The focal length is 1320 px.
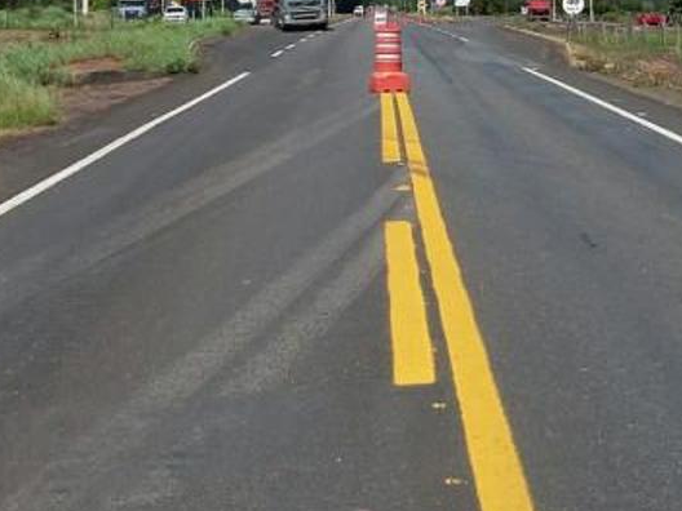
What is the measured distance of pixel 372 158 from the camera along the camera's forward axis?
571 inches

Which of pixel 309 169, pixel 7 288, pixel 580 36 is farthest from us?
pixel 580 36

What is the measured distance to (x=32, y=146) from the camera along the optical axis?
1674 cm

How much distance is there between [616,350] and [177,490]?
261 centimetres

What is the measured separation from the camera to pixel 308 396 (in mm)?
5890

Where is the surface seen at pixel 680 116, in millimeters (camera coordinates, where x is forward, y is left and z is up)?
(20683, -5392, 2203)

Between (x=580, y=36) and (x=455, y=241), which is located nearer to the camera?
(x=455, y=241)

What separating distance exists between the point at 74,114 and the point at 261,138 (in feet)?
19.3

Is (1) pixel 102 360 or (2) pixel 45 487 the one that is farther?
(1) pixel 102 360

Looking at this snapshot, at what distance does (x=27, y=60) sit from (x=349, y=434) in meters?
24.4

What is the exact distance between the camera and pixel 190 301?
7.76 meters

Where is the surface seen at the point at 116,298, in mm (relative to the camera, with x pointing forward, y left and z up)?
(7883, 1318, -252)

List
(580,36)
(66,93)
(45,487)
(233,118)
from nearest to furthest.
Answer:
(45,487) → (233,118) → (66,93) → (580,36)

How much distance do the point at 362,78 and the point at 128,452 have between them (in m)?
24.1

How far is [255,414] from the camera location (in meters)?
5.66

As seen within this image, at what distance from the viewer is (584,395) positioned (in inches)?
229

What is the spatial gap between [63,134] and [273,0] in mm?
57771

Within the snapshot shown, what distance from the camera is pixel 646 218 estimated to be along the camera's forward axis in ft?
34.5

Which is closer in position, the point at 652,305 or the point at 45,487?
the point at 45,487

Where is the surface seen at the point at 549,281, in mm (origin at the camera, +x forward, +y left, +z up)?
(8108, -1286, -164)

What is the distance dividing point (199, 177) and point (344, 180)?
150cm

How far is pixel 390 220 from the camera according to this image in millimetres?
10369

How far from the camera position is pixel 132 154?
50.8 ft
